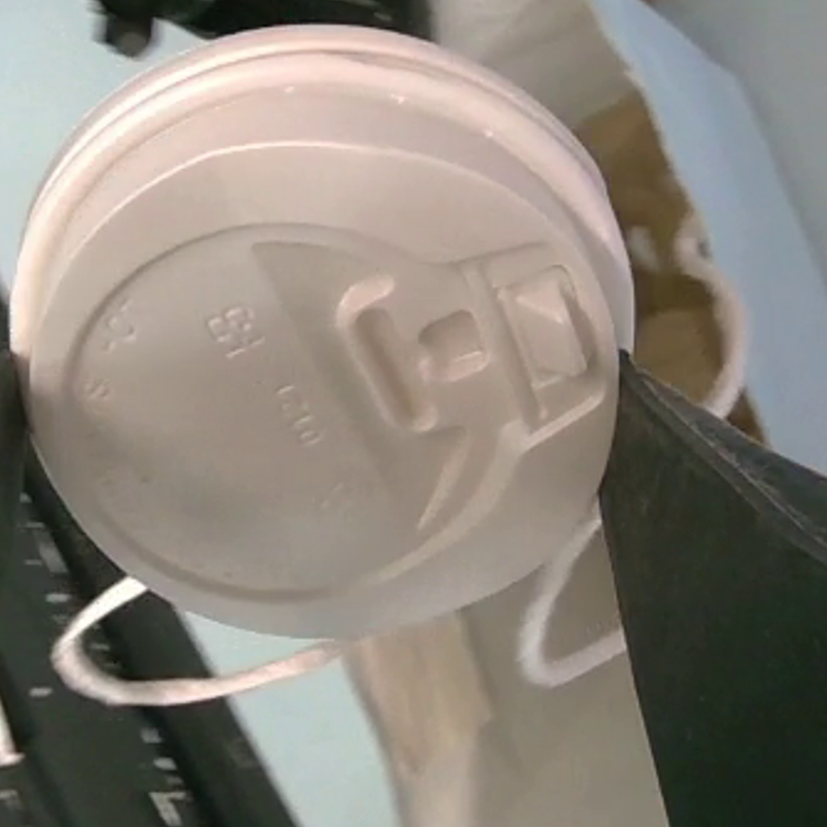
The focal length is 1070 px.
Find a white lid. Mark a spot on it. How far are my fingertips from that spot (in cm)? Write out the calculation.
Where the fingertips would meet: pixel (312, 386), depth ≈ 14.9 cm
White lid: pixel (325, 295), depth ≈ 13.0 cm
Ahead = object depth - fingertip depth = 13.0 - 14.9 = -1.9 cm
Right of the fingertips ≈ 0.2 cm
Down from the fingertips ≈ -1.3 cm
Total distance = √(ahead² + right² + down²) = √((-1.9)² + 0.2² + (-1.3)²) = 2.3 cm
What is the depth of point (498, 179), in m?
0.127
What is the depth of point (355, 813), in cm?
45.7
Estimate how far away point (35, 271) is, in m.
0.135
